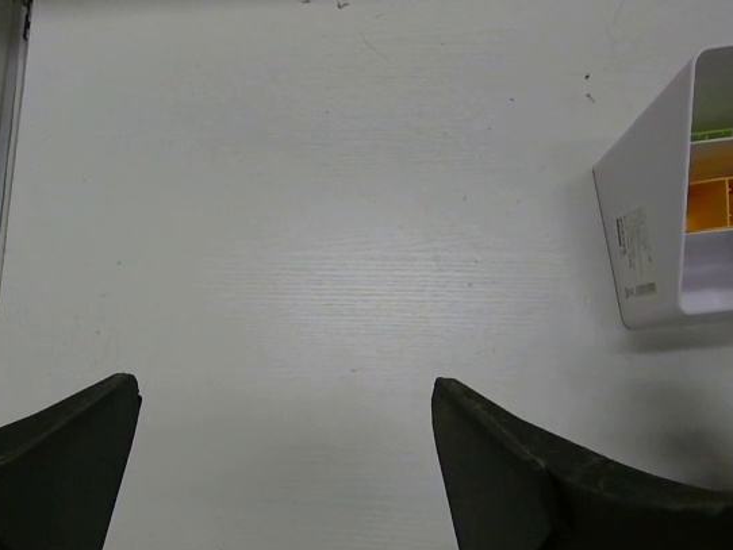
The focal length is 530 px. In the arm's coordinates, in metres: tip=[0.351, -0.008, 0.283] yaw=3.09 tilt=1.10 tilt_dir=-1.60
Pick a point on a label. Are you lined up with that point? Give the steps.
Label: pixel (637, 280)
Going straight down, the gripper lands at: (311, 424)
Gap right in the picture: about 0.238 m
Gap up in the picture: about 0.100 m
Picture right, in the arm's axes = (cos(yaw), sin(yaw)) = (cos(3.09), sin(3.09)) = (-0.999, 0.052)
Picture up, in the arm's axes = (-sin(yaw), cos(yaw)) = (-0.052, -0.999)
Move = gap right * picture right + gap up * picture up = 0.238 * (-0.999, 0.052) + 0.100 * (-0.052, -0.999) = (-0.243, -0.088) m
Target = tip + move = (0.351, -0.008) + (-0.243, -0.088) = (0.108, -0.096) m
Distance to move = sqrt((-0.243)^2 + (-0.088)^2) = 0.258 m
Lined up (within 0.02 m)? 0.258 >= 0.02, so no
